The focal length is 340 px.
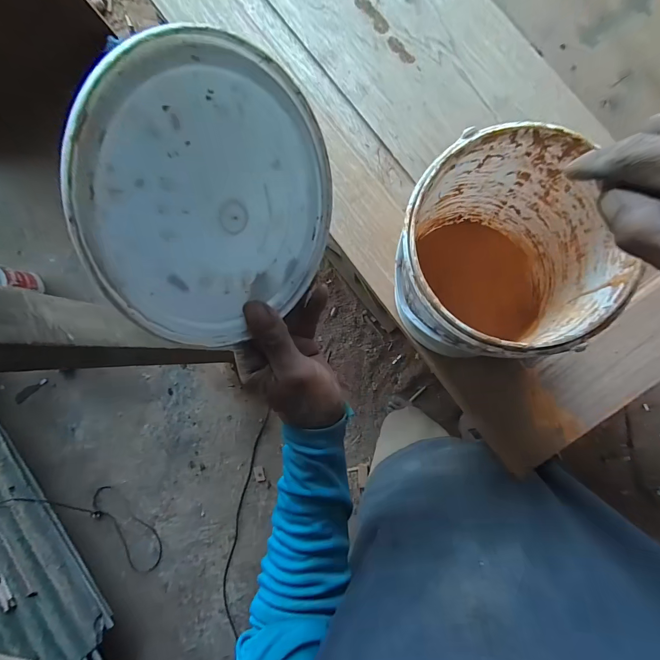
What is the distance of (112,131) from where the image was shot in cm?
16.6

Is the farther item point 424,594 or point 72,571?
point 72,571

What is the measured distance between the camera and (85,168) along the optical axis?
6.36 inches

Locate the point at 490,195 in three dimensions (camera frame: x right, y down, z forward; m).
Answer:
(0.176, -0.145, 0.364)

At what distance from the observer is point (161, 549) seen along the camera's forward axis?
4.872 feet

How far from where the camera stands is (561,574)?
0.228 meters

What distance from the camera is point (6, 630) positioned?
1.294 meters

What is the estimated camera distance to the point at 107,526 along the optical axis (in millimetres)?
1591

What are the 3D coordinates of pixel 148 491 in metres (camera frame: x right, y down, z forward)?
(-0.801, 0.727, 1.512)

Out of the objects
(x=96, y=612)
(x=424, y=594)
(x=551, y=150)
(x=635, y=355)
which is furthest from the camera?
(x=96, y=612)

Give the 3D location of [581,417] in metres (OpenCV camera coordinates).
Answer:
(0.326, 0.114, 0.407)

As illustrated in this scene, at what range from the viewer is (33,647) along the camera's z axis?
127.2 centimetres

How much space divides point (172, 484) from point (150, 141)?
1.636 meters

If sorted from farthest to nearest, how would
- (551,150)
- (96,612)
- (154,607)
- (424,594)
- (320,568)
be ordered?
(154,607) > (96,612) > (320,568) > (551,150) > (424,594)

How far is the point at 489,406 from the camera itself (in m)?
0.426

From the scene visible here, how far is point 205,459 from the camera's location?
148.5 centimetres

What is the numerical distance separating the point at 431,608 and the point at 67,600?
70.74 inches

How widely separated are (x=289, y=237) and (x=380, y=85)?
0.369m

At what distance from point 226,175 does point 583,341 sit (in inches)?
10.89

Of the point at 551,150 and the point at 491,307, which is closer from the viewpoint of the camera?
the point at 551,150

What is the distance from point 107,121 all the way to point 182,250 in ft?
0.224

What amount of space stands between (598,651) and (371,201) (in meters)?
0.485
